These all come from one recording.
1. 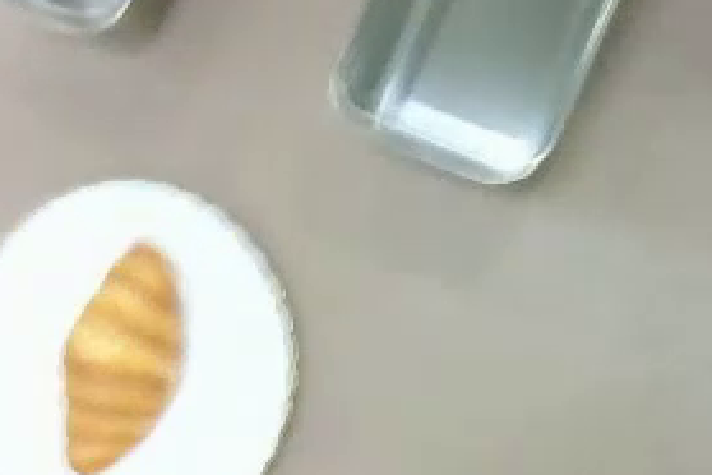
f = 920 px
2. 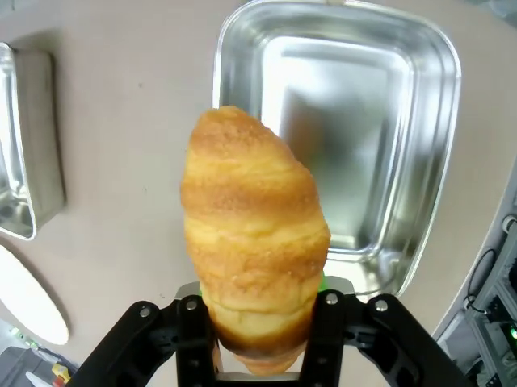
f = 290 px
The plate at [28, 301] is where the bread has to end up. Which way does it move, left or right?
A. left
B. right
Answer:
A.
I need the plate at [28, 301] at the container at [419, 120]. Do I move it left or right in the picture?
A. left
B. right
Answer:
B.
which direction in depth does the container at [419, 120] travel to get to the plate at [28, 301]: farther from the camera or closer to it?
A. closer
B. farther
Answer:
B.
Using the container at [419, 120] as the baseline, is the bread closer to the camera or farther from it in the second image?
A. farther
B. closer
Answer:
B.
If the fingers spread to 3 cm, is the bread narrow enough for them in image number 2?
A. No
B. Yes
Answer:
A.
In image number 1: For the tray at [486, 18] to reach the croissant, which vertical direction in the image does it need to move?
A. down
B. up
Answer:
A.
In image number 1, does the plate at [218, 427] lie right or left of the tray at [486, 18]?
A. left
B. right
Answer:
A.
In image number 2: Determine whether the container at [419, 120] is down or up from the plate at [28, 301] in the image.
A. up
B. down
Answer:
A.
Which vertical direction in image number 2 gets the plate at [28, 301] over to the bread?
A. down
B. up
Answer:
B.
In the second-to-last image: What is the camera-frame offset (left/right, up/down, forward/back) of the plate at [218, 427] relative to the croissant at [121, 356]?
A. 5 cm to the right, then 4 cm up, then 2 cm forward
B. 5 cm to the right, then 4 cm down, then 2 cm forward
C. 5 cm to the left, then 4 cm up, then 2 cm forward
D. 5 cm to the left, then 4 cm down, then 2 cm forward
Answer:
B.
